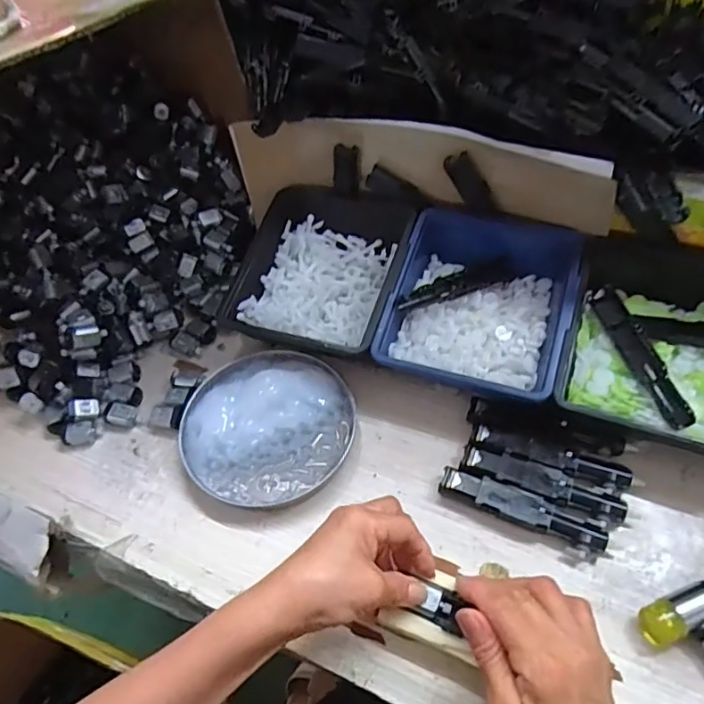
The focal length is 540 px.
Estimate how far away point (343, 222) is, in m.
0.489
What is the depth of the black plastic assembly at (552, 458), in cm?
42.6
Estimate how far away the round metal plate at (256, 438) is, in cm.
46.4
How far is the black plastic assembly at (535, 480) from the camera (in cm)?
41.5
